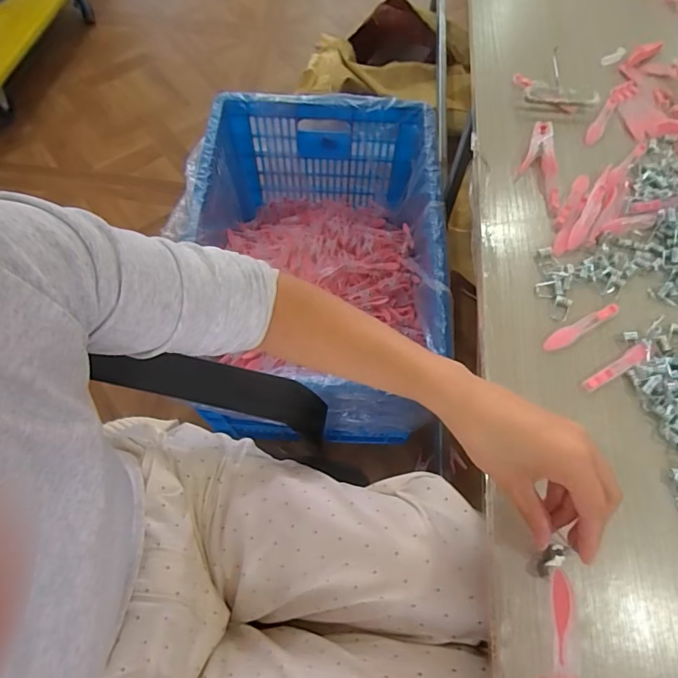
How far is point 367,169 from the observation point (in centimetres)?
121.2

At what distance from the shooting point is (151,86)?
1626mm

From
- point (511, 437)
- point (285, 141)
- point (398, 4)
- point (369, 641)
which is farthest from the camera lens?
point (398, 4)

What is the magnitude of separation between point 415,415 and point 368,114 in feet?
2.20

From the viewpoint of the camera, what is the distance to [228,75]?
1859 millimetres

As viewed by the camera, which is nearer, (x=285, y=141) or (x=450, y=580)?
(x=450, y=580)

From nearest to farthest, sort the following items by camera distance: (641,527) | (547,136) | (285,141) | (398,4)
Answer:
1. (641,527)
2. (547,136)
3. (285,141)
4. (398,4)

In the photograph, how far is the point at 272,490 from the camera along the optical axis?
46.5 centimetres

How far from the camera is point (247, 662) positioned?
414mm

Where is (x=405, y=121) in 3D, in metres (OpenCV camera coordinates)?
(0.148, -0.487, 1.051)

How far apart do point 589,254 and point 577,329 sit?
8.4cm

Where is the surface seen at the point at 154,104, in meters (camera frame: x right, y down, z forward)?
(-0.634, -0.805, 1.613)

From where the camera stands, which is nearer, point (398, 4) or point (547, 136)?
point (547, 136)

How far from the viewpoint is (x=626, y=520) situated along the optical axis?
358 millimetres

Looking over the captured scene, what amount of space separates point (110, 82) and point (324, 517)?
1793 millimetres

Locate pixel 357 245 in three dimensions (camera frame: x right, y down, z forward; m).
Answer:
(0.043, -0.213, 1.071)

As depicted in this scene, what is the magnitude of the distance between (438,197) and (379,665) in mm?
790

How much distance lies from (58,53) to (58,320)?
1949 mm

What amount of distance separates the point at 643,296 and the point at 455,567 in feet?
0.96

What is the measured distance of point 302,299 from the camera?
376 millimetres

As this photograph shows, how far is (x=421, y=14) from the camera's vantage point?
1.51 meters

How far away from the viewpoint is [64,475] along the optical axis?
254 millimetres

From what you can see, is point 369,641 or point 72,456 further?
point 369,641
